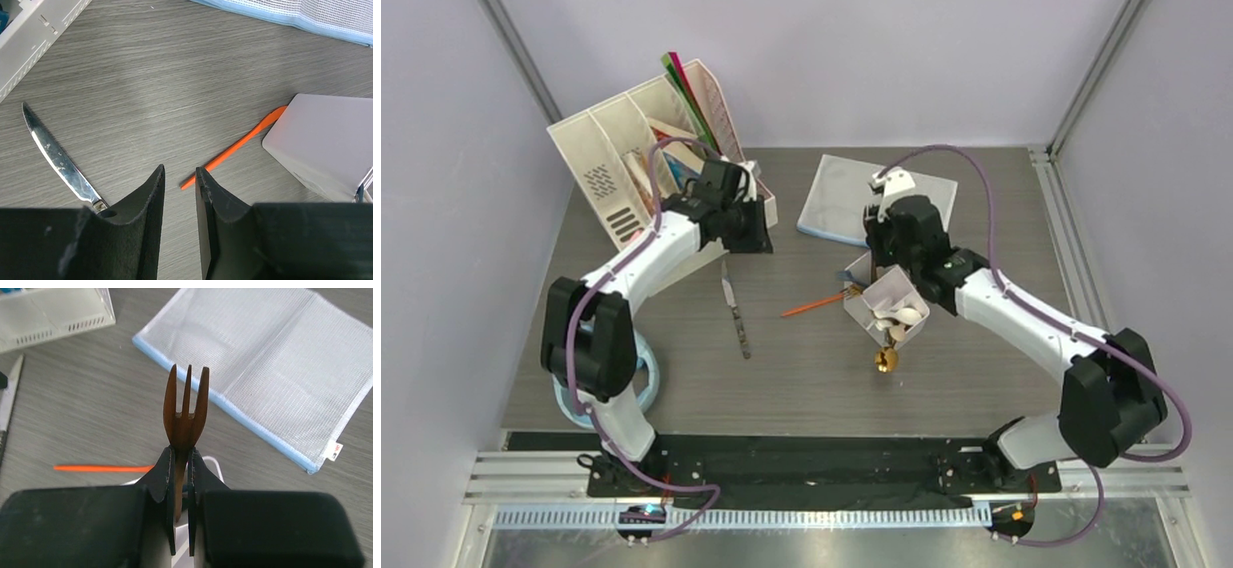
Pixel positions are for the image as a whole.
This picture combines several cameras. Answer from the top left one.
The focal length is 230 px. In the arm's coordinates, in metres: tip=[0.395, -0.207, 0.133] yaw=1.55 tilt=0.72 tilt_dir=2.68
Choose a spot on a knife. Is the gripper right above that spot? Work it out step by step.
Knife: at (58, 162)
Spot straight below the gripper: (146, 134)
Error right in the image ≈ -0.090 m
Error up in the image ≈ -0.022 m
Image right, in the arm's axes = (cos(yaw), sin(yaw)) = (cos(1.55), sin(1.55)) = (0.021, 1.000)
Image up, in the arm's axes = (-sin(yaw), cos(yaw)) = (-1.000, 0.021)
Move = error right × image right + error up × image up = -0.090 × (0.021, 1.000) + (-0.022) × (-1.000, 0.021) = (0.020, -0.090) m
Goal = tip + move = (0.395, -0.207) + (0.020, -0.090) = (0.415, -0.297) m
Distance to move = √(0.020² + (-0.090)²) = 0.092 m
Lined up (within 0.02 m)? 0.092 ≥ 0.02, so no
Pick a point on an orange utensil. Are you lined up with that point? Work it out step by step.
Orange utensil: at (235, 146)
Spot straight below the gripper: (146, 134)
Error right in the image ≈ 0.115 m
Error up in the image ≈ -0.025 m
Image right, in the arm's axes = (cos(yaw), sin(yaw)) = (cos(1.55), sin(1.55)) = (0.021, 1.000)
Image up, in the arm's axes = (-sin(yaw), cos(yaw)) = (-1.000, 0.021)
Move = error right × image right + error up × image up = 0.115 × (0.021, 1.000) + (-0.025) × (-1.000, 0.021) = (0.027, 0.114) m
Goal = tip + move = (0.395, -0.207) + (0.027, 0.114) = (0.422, -0.093) m
Distance to move = √(0.027² + 0.114²) = 0.117 m
Lined up (within 0.02 m)? 0.117 ≥ 0.02, so no
